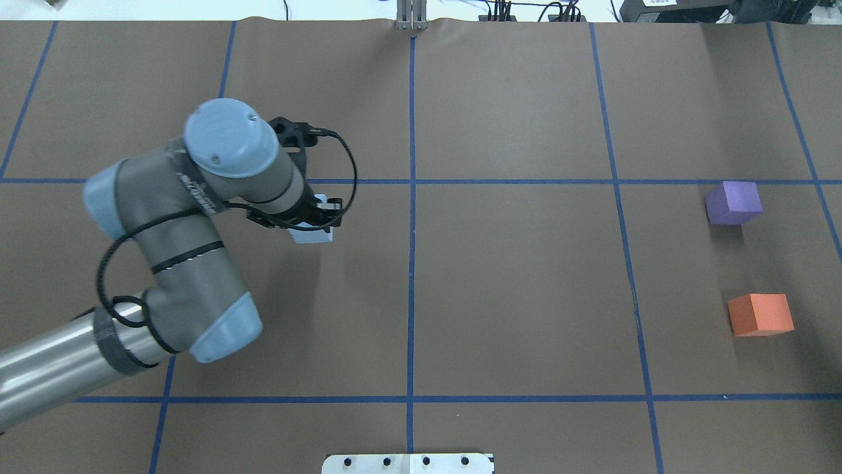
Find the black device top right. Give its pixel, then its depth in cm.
(632, 11), 115.4 cm
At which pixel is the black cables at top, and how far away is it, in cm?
(497, 11), 113.6 cm
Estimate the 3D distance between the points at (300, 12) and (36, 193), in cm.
72.3
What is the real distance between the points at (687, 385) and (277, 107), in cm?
92.6
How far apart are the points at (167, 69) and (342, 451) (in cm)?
85.3
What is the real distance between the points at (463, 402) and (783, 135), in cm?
84.5
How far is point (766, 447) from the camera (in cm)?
73.8
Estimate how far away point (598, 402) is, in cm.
76.0
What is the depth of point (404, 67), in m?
0.992
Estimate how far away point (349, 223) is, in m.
0.867
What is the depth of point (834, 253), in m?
0.858
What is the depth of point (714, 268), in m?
0.844
